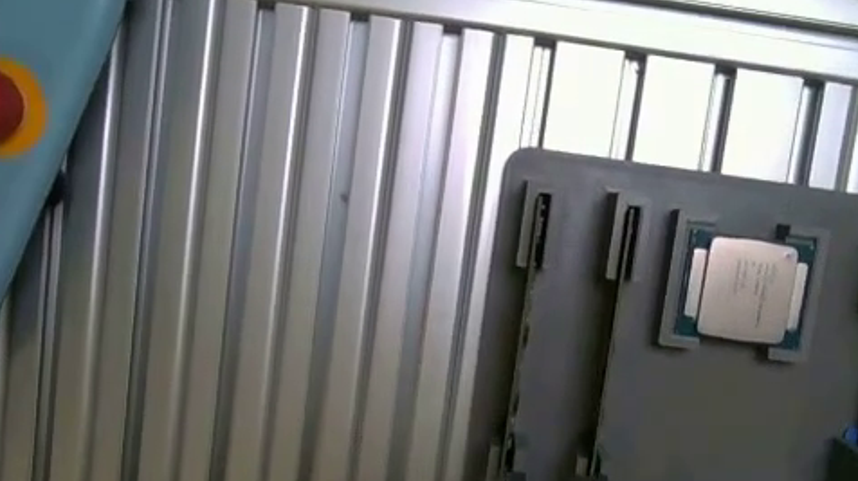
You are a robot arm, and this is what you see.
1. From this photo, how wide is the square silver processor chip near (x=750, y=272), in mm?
about 39 millimetres
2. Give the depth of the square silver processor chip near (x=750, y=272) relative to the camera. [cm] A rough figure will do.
about 29 centimetres
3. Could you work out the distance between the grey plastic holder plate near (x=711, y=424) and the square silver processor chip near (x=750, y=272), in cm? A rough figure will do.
about 7 centimetres
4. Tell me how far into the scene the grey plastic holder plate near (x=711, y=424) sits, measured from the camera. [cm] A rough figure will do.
about 31 centimetres
